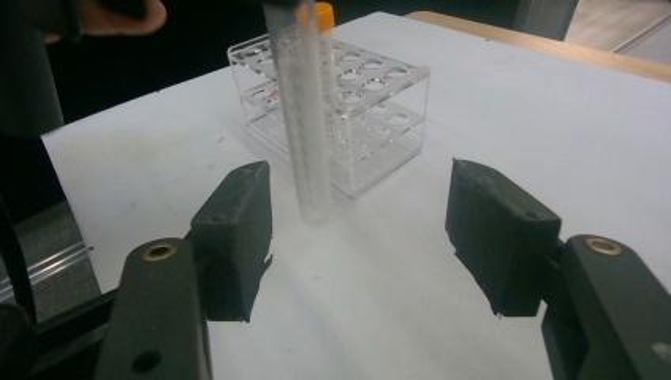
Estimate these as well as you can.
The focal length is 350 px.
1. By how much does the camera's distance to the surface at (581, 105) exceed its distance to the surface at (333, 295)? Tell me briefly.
Estimated 12.0 cm.
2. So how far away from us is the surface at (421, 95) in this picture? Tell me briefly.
It's 35.8 cm away.
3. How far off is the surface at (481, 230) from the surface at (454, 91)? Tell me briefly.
That's roughly 31.0 cm.
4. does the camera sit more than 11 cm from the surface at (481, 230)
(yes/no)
No
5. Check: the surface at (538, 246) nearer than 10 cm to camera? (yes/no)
Yes
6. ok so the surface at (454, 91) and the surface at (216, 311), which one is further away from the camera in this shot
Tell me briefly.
The surface at (454, 91), by depth.
